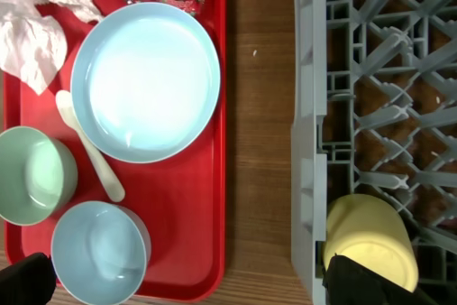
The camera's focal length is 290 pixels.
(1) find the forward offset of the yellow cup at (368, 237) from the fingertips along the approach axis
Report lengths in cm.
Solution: 9.3 centimetres from the fingertips.
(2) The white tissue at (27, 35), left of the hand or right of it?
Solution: Easy: left.
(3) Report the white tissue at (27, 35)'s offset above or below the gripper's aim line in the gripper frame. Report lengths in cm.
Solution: You'd move 6.4 centimetres up.
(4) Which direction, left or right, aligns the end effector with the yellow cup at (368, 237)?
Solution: Hmm, right.
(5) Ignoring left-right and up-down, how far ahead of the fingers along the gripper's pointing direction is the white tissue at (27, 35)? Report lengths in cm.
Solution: Estimated 33.0 centimetres.
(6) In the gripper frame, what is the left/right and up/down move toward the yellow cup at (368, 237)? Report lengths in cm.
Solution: It's 12.6 centimetres right and 6.2 centimetres down in the gripper's frame.
